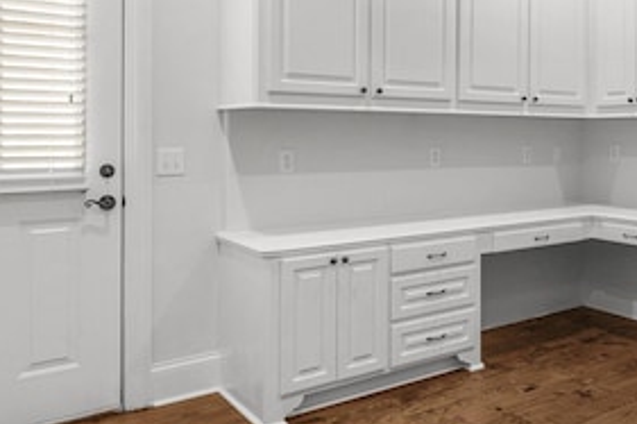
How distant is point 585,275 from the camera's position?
472 cm

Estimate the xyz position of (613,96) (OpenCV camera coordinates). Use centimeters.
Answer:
(181, -71, 400)

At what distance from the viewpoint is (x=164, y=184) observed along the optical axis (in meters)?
3.44

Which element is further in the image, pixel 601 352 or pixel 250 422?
pixel 601 352

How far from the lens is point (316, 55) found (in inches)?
129

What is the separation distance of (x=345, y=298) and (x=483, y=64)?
1.54 m

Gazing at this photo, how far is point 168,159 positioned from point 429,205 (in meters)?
1.49

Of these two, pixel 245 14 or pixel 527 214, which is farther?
pixel 527 214

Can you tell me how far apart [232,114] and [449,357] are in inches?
64.9

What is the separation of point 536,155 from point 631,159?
0.63 meters

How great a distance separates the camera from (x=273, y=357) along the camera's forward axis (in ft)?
10.2

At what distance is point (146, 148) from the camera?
3355 millimetres

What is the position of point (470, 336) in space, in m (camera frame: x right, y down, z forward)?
(0.80, 0.64, 3.59)

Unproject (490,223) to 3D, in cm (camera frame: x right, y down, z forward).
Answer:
(94, 6, 368)

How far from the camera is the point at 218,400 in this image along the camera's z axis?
11.6 ft

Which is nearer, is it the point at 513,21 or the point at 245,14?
the point at 245,14

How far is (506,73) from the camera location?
385 centimetres

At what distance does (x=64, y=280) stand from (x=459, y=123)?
223 cm

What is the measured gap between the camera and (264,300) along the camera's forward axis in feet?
10.2

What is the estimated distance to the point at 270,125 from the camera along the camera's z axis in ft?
11.8

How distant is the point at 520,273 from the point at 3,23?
3.14m
